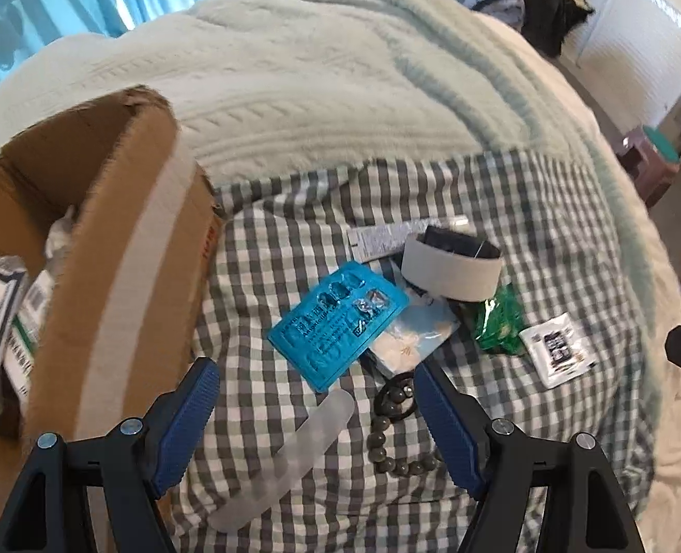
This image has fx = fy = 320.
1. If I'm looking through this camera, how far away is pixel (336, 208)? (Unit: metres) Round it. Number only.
0.28
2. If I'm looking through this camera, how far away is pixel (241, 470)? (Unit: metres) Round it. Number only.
0.19
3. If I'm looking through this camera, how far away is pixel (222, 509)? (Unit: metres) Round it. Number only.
0.18
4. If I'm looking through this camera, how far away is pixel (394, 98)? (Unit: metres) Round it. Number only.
0.31
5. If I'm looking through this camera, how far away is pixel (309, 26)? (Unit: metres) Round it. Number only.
0.37
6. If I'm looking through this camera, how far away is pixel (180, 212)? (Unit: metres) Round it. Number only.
0.18
